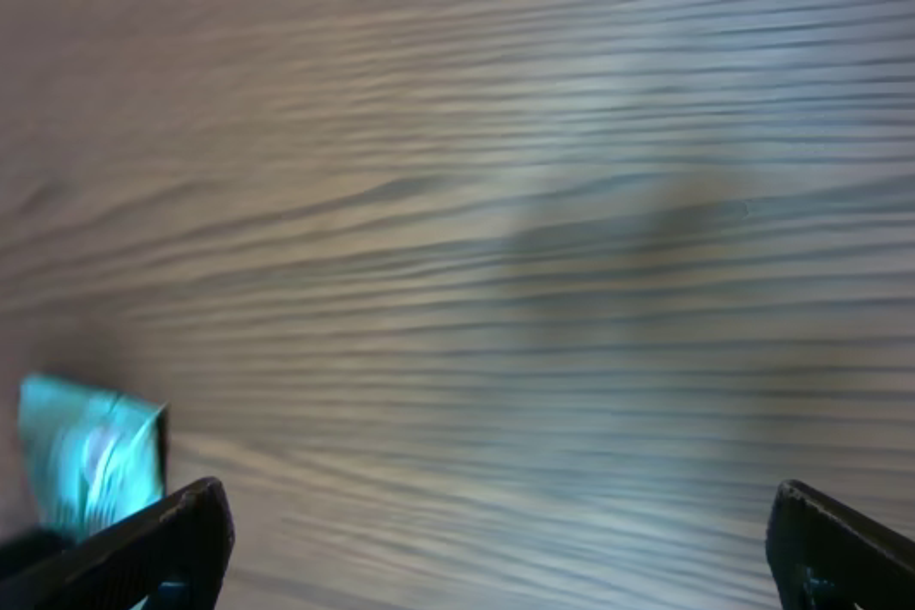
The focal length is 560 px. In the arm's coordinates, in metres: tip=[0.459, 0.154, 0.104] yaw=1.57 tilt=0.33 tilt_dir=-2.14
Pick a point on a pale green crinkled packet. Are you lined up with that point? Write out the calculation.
Pale green crinkled packet: pixel (86, 427)
Spot straight below the gripper: (582, 332)
Error right in the picture ≈ -0.235 m
Error up in the picture ≈ -0.068 m
Picture right, in the arm's axes = (cos(yaw), sin(yaw)) = (cos(1.57), sin(1.57)) = (0.001, 1.000)
Picture up, in the arm's axes = (-sin(yaw), cos(yaw)) = (-1.000, 0.001)
Move = error right * picture right + error up * picture up = -0.235 * (0.001, 1.000) + (-0.068) * (-1.000, 0.001) = (0.068, -0.235) m
New position = tip + move = (0.459, 0.154) + (0.068, -0.235) = (0.527, -0.081) m
Length of the move = sqrt(0.068^2 + (-0.235)^2) = 0.245 m
Lined up (within 0.02 m)? 0.245 >= 0.02, so no
